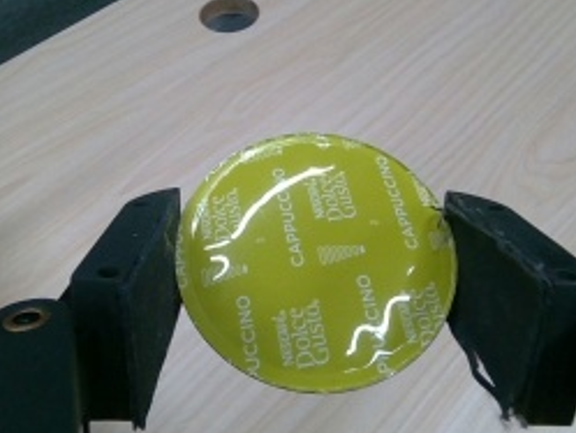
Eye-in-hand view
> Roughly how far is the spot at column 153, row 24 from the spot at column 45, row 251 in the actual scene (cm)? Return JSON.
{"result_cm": 21.6}
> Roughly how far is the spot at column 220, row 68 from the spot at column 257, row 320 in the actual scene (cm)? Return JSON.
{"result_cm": 32.7}
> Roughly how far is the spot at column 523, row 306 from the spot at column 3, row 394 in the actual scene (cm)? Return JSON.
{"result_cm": 6.8}
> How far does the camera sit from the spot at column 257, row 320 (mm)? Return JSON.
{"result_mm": 83}
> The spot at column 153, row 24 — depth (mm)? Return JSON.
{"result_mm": 408}
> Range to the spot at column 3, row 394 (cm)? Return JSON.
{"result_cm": 5.4}
